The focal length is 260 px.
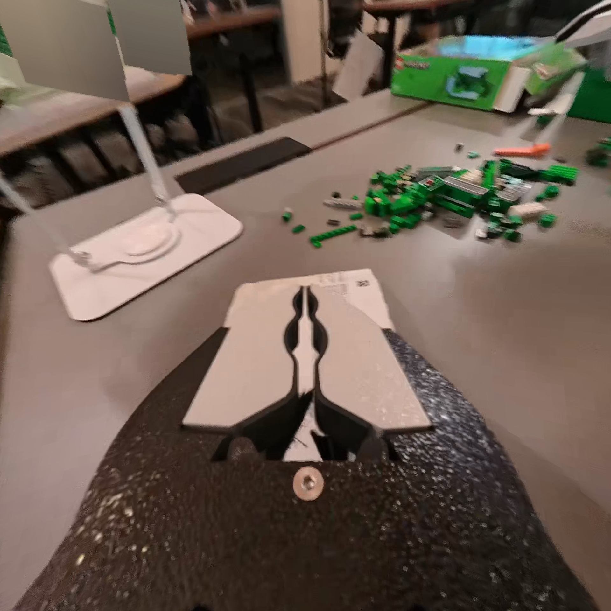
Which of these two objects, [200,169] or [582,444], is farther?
[200,169]

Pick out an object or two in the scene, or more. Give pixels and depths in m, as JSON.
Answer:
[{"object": "green lego box", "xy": [463, 76], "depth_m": 0.530}, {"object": "white paper bag", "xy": [357, 284], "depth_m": 0.240}, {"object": "grey table", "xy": [463, 330], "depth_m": 0.232}]

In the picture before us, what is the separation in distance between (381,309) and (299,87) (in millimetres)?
4386

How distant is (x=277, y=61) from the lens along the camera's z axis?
3374 mm

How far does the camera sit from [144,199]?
1.454 ft

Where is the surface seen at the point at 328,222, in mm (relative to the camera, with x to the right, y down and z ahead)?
(31, -112, 349)

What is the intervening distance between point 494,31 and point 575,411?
18.062ft

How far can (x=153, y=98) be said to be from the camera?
4.424 ft

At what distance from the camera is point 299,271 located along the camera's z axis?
299mm

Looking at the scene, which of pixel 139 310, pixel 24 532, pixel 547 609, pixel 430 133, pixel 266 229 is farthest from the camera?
pixel 430 133

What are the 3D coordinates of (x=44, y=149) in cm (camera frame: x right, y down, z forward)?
(-138.7, -83.2, 136.3)

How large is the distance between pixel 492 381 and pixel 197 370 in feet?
0.731

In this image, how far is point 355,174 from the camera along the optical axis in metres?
0.428

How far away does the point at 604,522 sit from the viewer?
149 millimetres

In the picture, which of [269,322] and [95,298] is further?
[95,298]

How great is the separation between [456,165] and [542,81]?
0.290 metres

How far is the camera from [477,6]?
1982mm

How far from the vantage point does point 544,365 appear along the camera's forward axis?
0.206m
